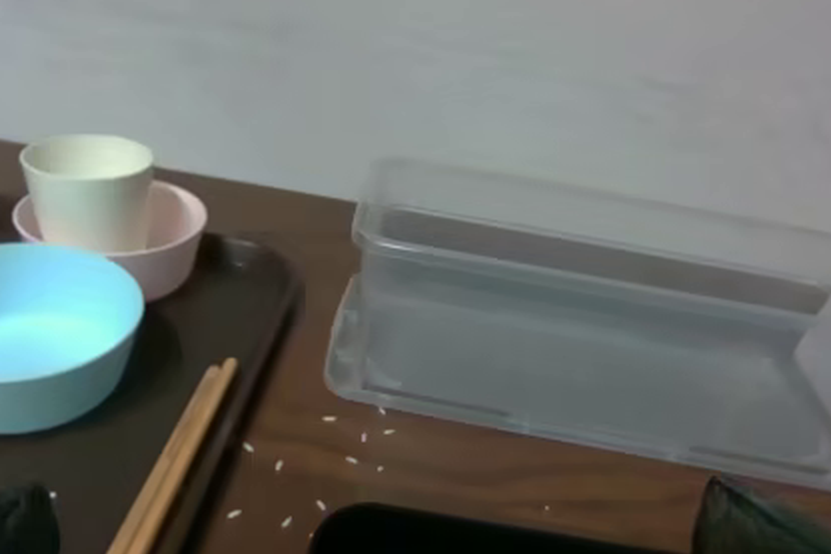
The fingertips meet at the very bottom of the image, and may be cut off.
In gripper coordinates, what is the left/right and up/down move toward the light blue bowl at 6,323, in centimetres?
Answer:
left 20.0 / down 9.0
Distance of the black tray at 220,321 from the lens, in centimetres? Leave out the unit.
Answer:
41.6
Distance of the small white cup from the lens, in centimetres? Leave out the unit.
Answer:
36.5
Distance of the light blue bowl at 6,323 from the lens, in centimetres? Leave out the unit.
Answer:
35.9
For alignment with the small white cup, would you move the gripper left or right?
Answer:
left
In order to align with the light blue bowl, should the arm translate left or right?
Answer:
left
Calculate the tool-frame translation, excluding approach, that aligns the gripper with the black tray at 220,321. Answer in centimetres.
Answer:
left 9.4 / down 11.4
